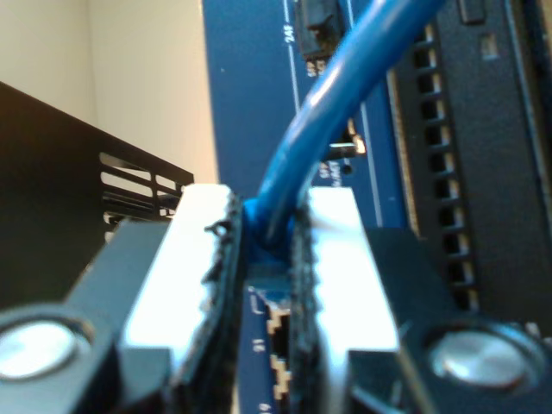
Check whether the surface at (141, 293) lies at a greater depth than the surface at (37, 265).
no

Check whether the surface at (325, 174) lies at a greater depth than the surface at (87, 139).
no

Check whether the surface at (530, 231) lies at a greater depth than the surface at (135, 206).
no

